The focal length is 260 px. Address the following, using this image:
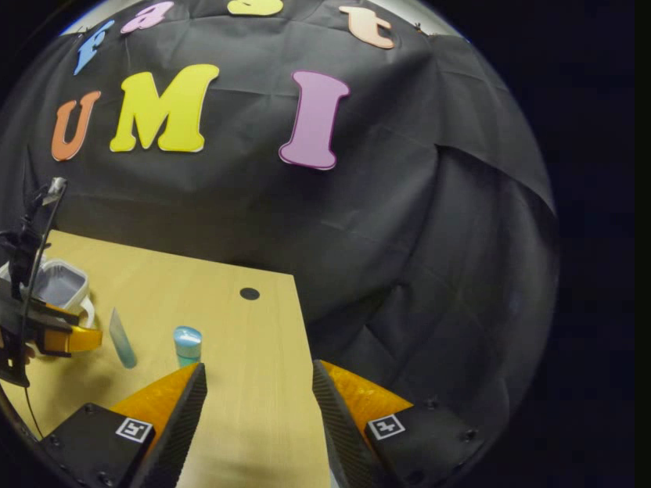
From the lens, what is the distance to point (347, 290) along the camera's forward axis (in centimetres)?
94.5

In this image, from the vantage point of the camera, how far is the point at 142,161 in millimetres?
573

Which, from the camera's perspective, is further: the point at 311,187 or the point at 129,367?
the point at 311,187

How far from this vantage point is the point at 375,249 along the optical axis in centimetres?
89.8

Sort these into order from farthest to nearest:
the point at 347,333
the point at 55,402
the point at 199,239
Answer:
1. the point at 347,333
2. the point at 199,239
3. the point at 55,402

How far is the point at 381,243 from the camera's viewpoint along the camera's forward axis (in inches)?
35.12

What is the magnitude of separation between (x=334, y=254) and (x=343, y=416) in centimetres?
78.0

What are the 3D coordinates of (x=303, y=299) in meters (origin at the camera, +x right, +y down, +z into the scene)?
(-0.077, 0.225, 0.915)

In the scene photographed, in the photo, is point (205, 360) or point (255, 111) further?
point (255, 111)

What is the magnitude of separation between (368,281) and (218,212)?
597mm

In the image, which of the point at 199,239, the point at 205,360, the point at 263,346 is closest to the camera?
the point at 205,360

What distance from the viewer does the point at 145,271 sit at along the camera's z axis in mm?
573

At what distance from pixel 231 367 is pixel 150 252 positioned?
20.92 inches

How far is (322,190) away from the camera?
75.0cm

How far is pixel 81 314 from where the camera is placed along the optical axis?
1.096 ft

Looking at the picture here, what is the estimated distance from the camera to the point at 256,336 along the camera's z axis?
0.515 meters

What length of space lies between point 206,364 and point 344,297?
2.101 feet

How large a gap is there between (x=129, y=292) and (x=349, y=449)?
0.626 meters

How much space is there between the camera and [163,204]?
2.089 ft

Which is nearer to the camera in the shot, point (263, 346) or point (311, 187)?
point (263, 346)

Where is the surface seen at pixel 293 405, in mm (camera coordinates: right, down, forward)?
(-38, 322, 372)

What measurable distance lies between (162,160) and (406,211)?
0.779 m

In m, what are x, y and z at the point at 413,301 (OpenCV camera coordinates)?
(0.346, 0.228, 0.921)
